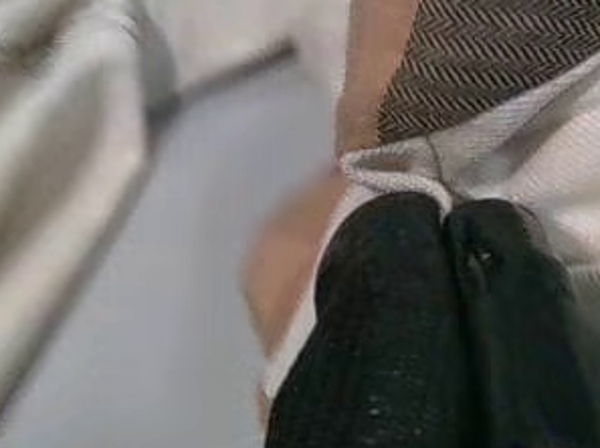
what is distance of the spot at pixel [392, 43] to the camera
[a] 37.0 cm [b] 9.9 cm [c] 19.1 cm
Answer: b
Camera distance of the spot at pixel [526, 283]?
[a] 3.0 cm [b] 7.3 cm [c] 4.7 cm
Answer: b
Depth estimate for the spot at pixel [344, 116], please.
[a] 22.5 cm [b] 5.1 cm [c] 10.7 cm [d] 2.4 cm
Answer: c
Can you tell me whether the spot at pixel [1, 122] or the spot at pixel [453, 7] is closer to the camera?
[a] the spot at pixel [453, 7] [b] the spot at pixel [1, 122]
Answer: a
i need the depth for the spot at pixel [504, 331]
[a] 4.5 cm [b] 3.0 cm [c] 6.8 cm [d] 2.0 cm
Answer: c
what is distance of the spot at pixel [277, 87] to the camera
[a] 36.2 cm [b] 17.1 cm [c] 24.9 cm [d] 11.8 cm
Answer: c
Straight-line distance, the spot at pixel [504, 331] to the spot at pixel [453, 7]?
[a] 4.3 cm [b] 7.3 cm
Answer: a
